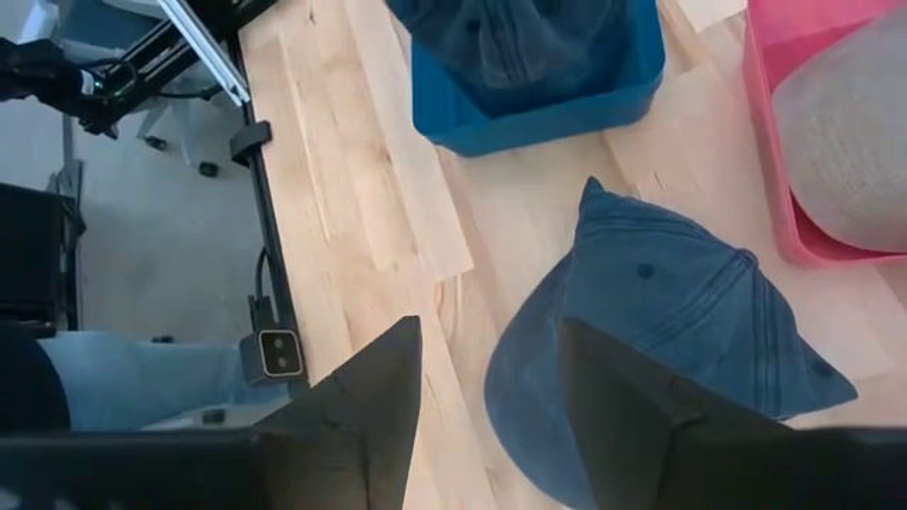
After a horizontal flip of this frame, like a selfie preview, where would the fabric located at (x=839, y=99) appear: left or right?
left
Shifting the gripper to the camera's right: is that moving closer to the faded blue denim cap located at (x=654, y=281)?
yes
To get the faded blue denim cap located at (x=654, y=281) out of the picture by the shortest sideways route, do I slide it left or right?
right
